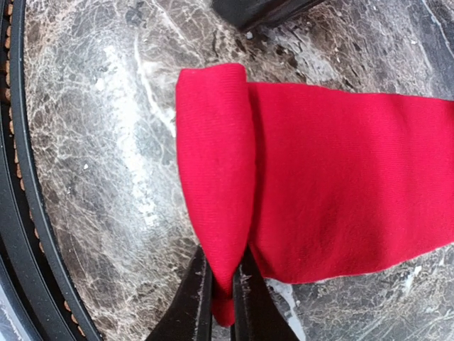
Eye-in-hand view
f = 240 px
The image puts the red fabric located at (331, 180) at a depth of 85 millimeters.
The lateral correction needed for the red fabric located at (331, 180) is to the right.
